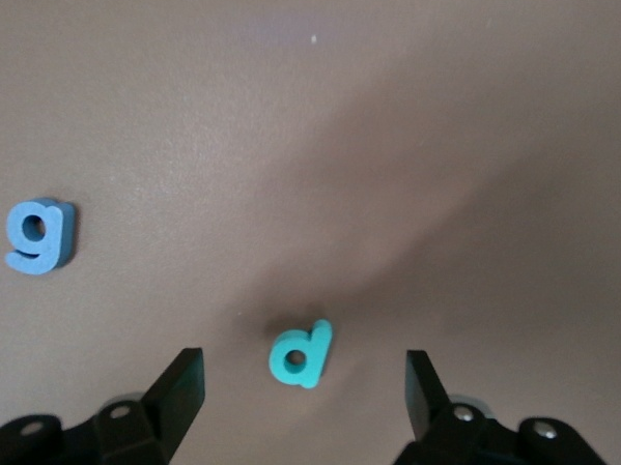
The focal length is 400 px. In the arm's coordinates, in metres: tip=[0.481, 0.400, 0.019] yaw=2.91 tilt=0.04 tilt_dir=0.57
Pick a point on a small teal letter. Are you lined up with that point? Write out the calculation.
Small teal letter: pixel (303, 374)
Where the gripper would land: (310, 345)
Gap right in the picture ≈ -0.004 m
Gap up in the picture ≈ -0.014 m
Picture right, in the arm's axes = (cos(yaw), sin(yaw)) = (cos(2.91), sin(2.91)) = (-0.973, 0.230)
Picture up, in the arm's axes = (-sin(yaw), cos(yaw)) = (-0.230, -0.973)
Move = gap right × picture right + gap up × picture up = -0.004 × (-0.973, 0.230) + (-0.014) × (-0.230, -0.973) = (0.007, 0.013) m
Target = tip + move = (0.481, 0.400) + (0.007, 0.013) = (0.488, 0.413) m
Length of the move = √(0.007² + 0.013²) = 0.015 m
Lined up (within 0.02 m)? 0.015 < 0.02, so yes
